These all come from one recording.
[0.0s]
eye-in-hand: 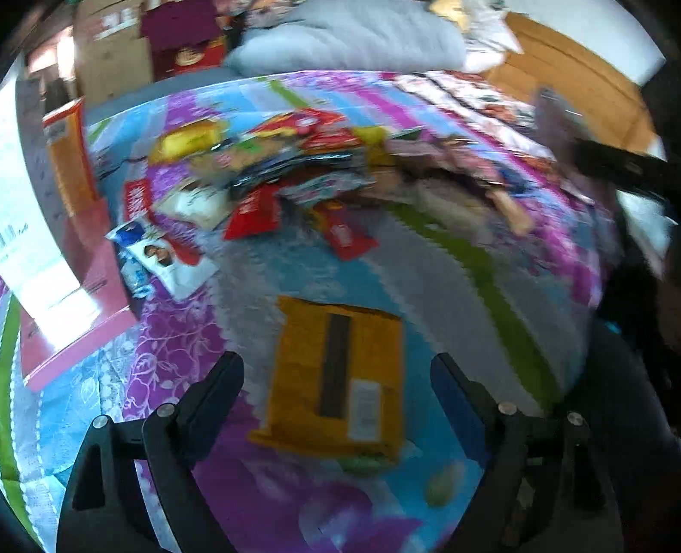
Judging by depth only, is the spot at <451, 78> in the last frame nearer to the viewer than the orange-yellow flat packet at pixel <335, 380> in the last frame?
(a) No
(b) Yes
(a)
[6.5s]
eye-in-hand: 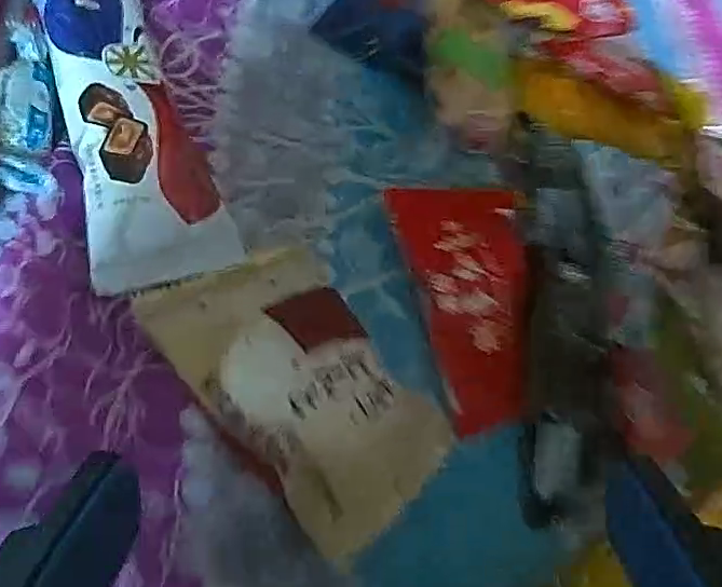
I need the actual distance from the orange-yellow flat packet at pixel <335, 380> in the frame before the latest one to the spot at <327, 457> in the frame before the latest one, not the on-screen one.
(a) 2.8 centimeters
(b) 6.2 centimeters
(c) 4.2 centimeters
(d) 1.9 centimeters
(c)
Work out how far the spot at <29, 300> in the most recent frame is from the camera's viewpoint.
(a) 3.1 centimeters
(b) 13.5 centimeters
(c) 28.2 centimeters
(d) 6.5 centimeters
(b)
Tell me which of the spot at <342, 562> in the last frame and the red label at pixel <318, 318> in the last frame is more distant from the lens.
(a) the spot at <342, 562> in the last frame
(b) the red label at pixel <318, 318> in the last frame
(b)
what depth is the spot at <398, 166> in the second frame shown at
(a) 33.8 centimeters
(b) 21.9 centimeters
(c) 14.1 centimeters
(b)
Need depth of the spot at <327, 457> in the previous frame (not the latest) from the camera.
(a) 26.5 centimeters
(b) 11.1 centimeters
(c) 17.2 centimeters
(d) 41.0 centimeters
(b)
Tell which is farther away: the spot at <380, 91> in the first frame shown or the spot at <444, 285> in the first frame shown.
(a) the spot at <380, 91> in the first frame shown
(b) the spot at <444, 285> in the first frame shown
(a)
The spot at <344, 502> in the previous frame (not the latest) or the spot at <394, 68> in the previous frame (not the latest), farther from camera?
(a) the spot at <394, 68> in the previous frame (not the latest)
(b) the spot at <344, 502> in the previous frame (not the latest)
(a)
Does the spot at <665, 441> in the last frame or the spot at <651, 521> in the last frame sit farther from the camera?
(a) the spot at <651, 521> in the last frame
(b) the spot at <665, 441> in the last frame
(b)
